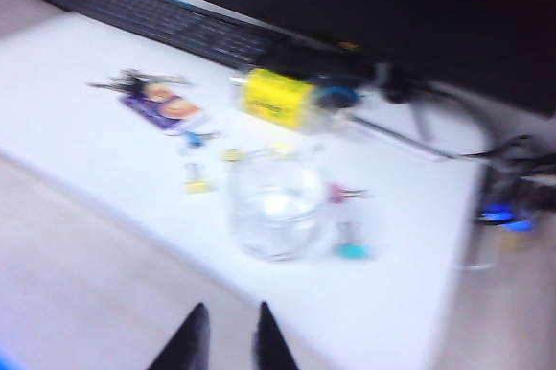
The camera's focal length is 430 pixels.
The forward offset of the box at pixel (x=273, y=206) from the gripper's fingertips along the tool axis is 0.312 m.
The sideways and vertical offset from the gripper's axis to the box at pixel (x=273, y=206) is 0.001 m to the left and 0.237 m down.
